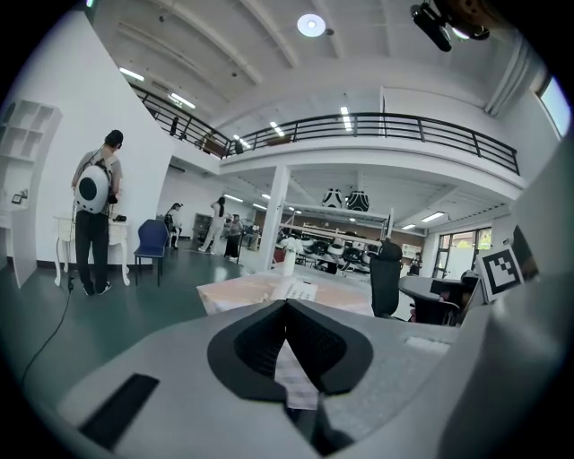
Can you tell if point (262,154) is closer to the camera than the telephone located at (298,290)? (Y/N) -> N
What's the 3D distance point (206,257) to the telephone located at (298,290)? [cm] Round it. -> 340cm
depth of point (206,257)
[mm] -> 3214mm
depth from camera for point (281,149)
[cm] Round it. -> 262cm
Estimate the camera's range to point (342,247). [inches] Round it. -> 85in
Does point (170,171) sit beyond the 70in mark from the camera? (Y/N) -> Y
